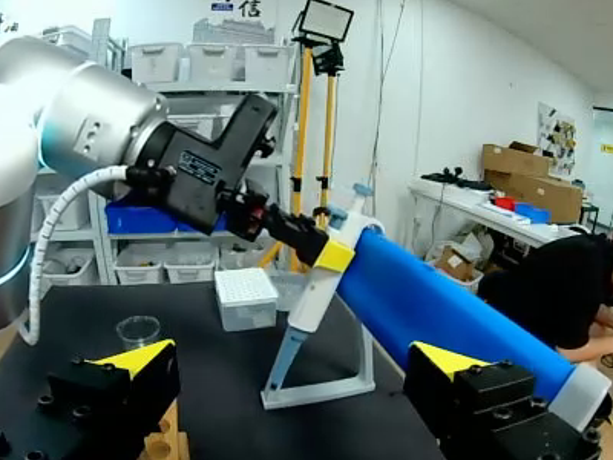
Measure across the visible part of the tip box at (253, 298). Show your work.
Real size: about 10.9 cm
Endpoints: (217, 302), (278, 297)
Apparent size = sqrt((278 - 217)^2 + (302 - 297)^2) = 61 px
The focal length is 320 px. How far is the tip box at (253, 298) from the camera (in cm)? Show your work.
Distance = focal length * real size / apparent size = 320 * 10.9 / 61 = 57.2 cm
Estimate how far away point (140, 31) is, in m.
1.801
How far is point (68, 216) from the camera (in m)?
1.612
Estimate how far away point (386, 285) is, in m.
0.233
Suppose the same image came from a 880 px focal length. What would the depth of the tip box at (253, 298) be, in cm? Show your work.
Distance = focal length * real size / apparent size = 880 * 10.9 / 61 = 157.2 cm
